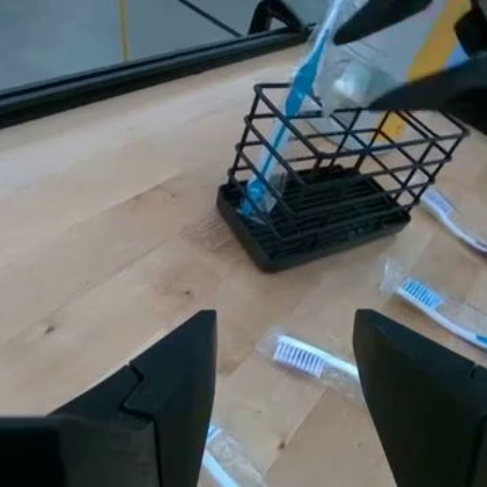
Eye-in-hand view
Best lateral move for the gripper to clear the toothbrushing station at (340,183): left.
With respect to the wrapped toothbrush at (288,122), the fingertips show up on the left side of the frame.
